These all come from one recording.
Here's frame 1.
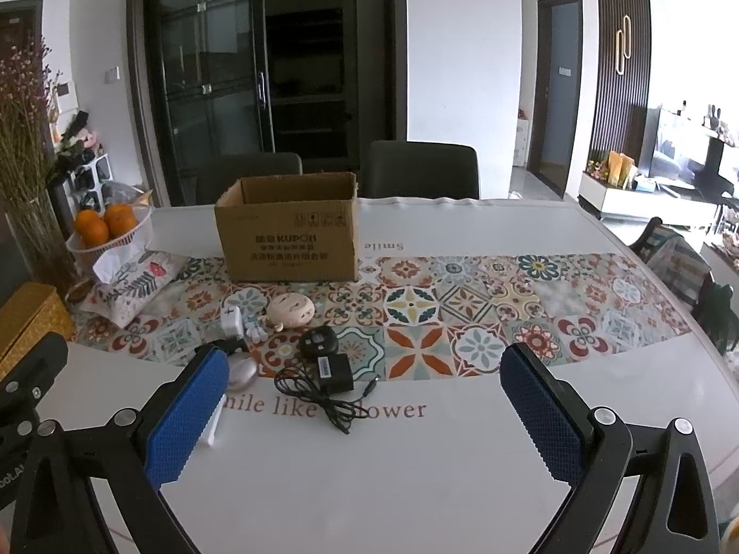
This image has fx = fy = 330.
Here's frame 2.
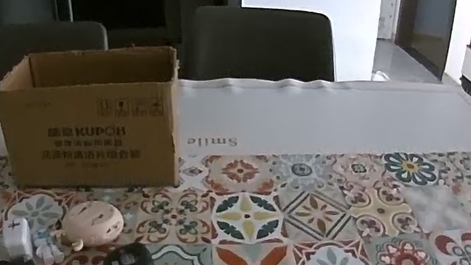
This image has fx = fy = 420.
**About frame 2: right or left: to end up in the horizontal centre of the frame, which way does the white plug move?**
Right.

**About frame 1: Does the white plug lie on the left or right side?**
Left.

